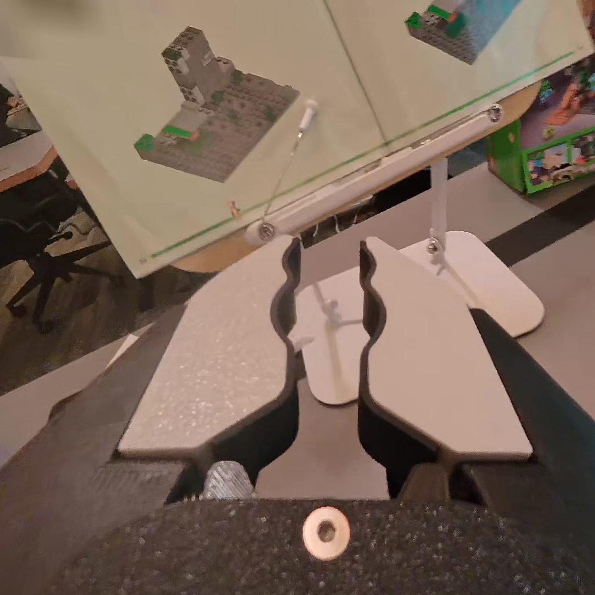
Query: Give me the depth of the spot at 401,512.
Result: 5.3 cm
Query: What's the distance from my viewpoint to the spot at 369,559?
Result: 4.9 cm
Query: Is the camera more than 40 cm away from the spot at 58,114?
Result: nope
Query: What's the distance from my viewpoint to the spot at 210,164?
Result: 25.5 cm
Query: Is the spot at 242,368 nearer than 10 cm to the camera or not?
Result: yep
